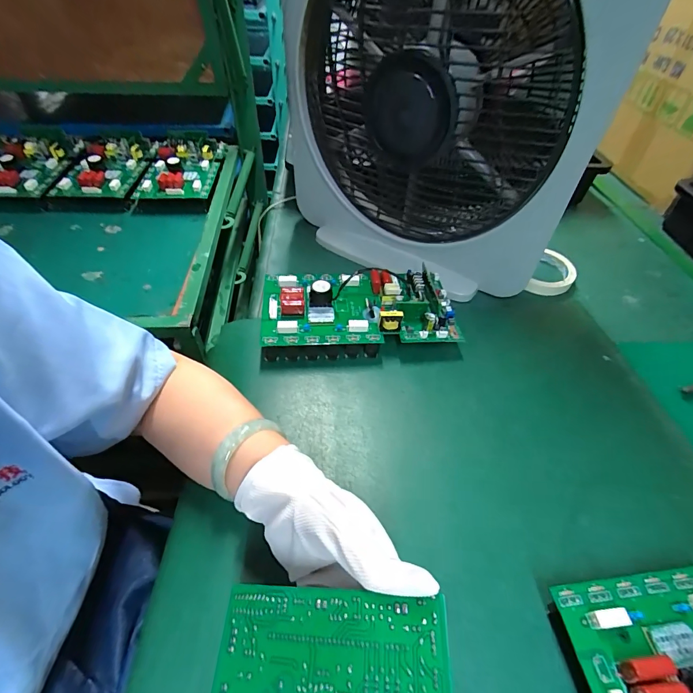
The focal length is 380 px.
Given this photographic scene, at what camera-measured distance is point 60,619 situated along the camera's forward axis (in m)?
0.265

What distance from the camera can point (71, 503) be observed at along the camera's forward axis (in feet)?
0.831

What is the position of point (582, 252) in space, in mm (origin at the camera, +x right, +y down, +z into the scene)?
(367, -146, 588)

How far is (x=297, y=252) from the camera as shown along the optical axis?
0.551m

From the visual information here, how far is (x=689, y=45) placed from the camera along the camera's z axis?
628 millimetres

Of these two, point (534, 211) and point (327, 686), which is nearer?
point (327, 686)

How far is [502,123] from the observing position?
0.378m

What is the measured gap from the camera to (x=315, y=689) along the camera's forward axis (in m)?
0.186

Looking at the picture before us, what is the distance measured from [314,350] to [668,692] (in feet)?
1.207

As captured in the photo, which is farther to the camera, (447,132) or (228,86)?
(228,86)

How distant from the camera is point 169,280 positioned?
1.779ft

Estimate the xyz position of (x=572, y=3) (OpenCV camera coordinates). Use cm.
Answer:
(17.2, -26.2, 28.7)

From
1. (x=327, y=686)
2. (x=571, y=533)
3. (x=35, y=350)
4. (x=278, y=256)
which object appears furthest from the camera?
(x=278, y=256)

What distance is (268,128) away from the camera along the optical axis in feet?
4.435

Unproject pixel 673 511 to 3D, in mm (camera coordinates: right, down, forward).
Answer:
(295, 149, 341)

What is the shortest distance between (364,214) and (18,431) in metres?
0.462

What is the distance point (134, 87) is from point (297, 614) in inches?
33.28

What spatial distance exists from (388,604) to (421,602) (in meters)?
0.017

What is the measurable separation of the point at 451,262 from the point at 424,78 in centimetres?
21.6

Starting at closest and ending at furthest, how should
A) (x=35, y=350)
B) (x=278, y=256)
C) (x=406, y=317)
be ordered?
(x=35, y=350) < (x=406, y=317) < (x=278, y=256)

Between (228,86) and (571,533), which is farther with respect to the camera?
(228,86)

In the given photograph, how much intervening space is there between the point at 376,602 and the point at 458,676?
129mm

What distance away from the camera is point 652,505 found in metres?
0.344
